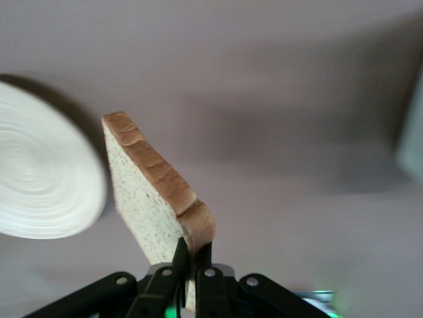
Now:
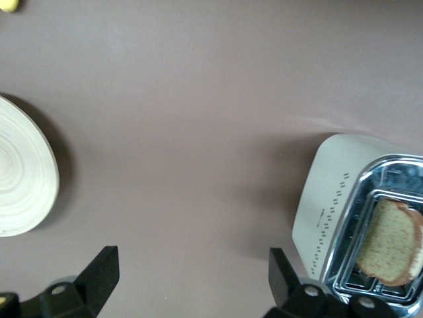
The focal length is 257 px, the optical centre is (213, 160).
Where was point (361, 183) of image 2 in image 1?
out of view
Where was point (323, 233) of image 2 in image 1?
out of view
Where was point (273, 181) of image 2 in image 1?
[370, 93]
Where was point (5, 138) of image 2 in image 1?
[19, 131]
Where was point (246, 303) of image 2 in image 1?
[343, 240]
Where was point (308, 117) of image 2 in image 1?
out of view
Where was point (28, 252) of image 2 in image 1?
[96, 242]
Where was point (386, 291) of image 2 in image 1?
out of view
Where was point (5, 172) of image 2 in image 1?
[37, 170]
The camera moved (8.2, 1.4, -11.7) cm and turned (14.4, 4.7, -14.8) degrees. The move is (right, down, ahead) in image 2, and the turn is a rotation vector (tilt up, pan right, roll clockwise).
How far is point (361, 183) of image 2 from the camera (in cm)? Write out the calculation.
In image 1: out of view, so can't triangulate
Estimated depth ≈ 31.7 cm
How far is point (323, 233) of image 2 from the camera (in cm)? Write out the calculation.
In image 1: out of view, so can't triangulate
Estimated depth ≈ 37.6 cm
